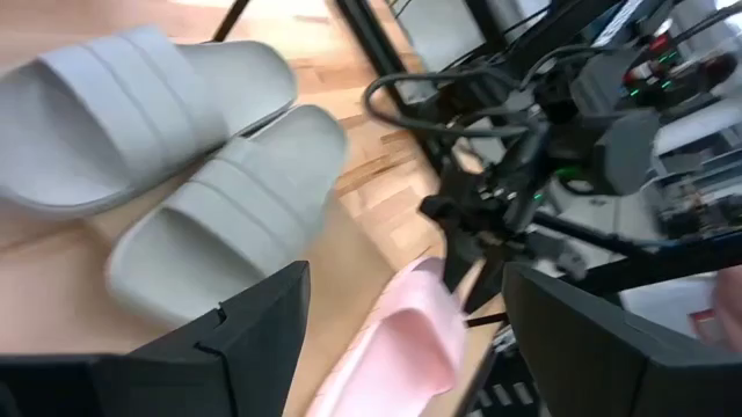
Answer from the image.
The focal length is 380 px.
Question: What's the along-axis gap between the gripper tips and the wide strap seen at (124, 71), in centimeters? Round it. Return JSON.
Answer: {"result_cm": 16}

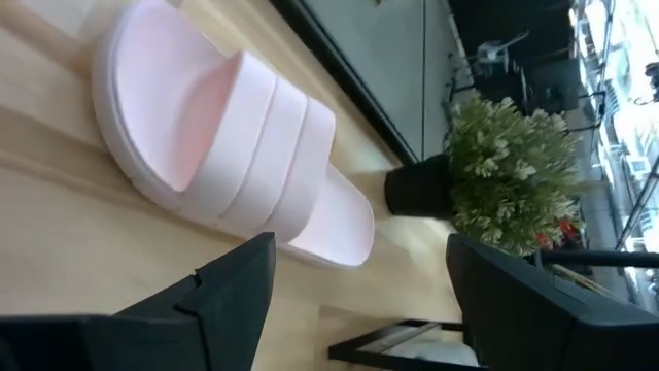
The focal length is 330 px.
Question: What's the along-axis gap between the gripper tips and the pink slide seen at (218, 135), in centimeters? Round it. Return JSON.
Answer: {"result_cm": 6}

